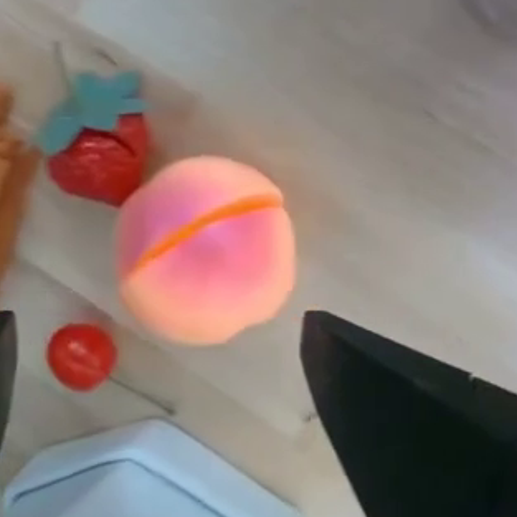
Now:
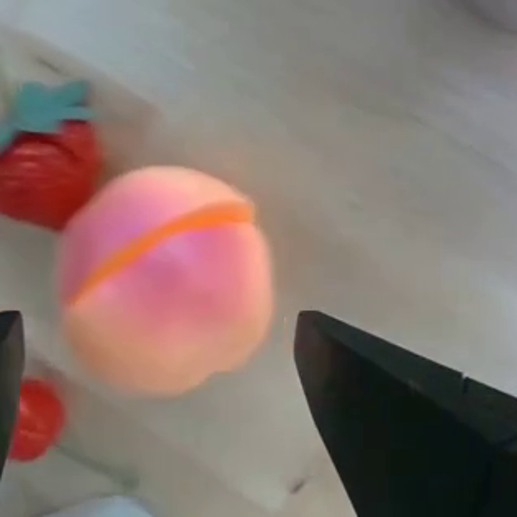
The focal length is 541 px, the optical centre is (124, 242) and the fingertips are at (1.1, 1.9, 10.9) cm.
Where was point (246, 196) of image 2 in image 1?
[276, 184]
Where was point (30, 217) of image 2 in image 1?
[92, 195]
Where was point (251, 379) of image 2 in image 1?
[276, 330]
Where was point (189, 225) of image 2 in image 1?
[228, 213]
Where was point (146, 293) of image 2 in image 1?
[191, 269]
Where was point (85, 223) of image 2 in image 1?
[140, 205]
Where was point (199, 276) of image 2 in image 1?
[235, 255]
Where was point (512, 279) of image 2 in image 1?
[502, 255]
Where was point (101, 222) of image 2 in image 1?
[154, 207]
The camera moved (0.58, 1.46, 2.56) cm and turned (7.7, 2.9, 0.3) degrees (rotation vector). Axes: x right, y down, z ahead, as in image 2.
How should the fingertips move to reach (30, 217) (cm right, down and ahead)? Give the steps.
Same point in image 1: (92, 195)
Lens distortion: small
With the camera's turn undone = (92, 195) rotated by (-7.7, -2.9, -0.3) degrees = (64, 268)
Shift in y = 268 − 217 = 51 px
Pixels from centre = 268 − 242 = 26 px
Depth = (focal length × move down − pixels from centre × move ahead) ÷ shift = (541 × 1.46 − 26 × 2.56) ÷ 51 = (789.86 − 66.56) ÷ 51 = 723.3 ÷ 51 = 14.2 cm
Right of the camera = (x − centre x) × depth ÷ focal length = (30 − 124) × 14.2 ÷ 541 = -2.5 cm
Down from the camera = (y − centre y) × depth ÷ focal length = (217 − 242) × 14.2 ÷ 541 = -0.7 cm
From the fingertips = (right, down, depth) − fingertips = (-2.5, -0.7, 14.2) − (1.1, 1.9, 10.9) = (-3.6, -2.6, 3.3) cm
Between the fingers? no
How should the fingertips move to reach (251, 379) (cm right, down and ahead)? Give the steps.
Same point in image 1: (276, 330)
Lens distortion: small
With the camera's turn undone = (276, 330) rotated by (-7.7, -2.9, -0.3) degrees = (252, 404)
Shift in y = 404 − 379 = 25 px
Pixels from centre = 404 − 242 = 162 px
Depth = (focal length × move down − pixels from centre × move ahead) ÷ shift = (541 × 1.46 − 162 × 2.56) ÷ 25 = (789.86 − 414.72) ÷ 25 = 375.14 ÷ 25 = 15.0 cm
Right of the camera = (x − centre x) × depth ÷ focal length = (251 − 124) × 15.0 ÷ 541 = 3.5 cm
Down from the camera = (y − centre y) × depth ÷ focal length = (379 − 242) × 15.0 ÷ 541 = 3.8 cm
From the fingertips = (right, down, depth) − fingertips = (3.5, 3.8, 15.0) − (1.1, 1.9, 10.9) = (2.4, 1.9, 4.1) cm
Between the fingers? no
